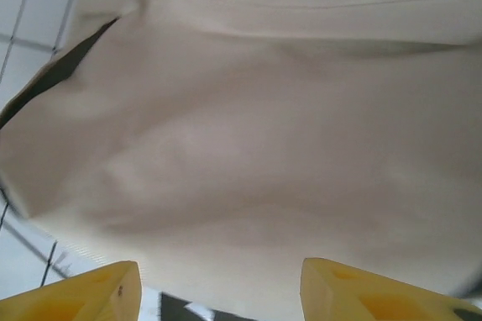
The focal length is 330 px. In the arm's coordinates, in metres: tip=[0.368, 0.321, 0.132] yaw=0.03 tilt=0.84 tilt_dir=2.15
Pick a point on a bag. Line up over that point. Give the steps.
Bag: pixel (264, 143)
Where the gripper would land: (293, 258)
Error right in the picture ≈ -0.016 m
Error up in the picture ≈ 0.058 m
Picture right, in the arm's axes = (cos(yaw), sin(yaw)) = (cos(0.03), sin(0.03)) = (1.000, 0.030)
Picture up, in the arm's axes = (-sin(yaw), cos(yaw)) = (-0.030, 1.000)
Move = error right × picture right + error up × picture up = -0.016 × (1.000, 0.030) + 0.058 × (-0.030, 1.000) = (-0.018, 0.058) m
Target = tip + move = (0.368, 0.321) + (-0.018, 0.058) = (0.350, 0.379) m
Distance to move = √((-0.018)² + 0.058²) = 0.061 m
Lined up to begin with (within 0.02 m)? 0.061 ≥ 0.02, so no
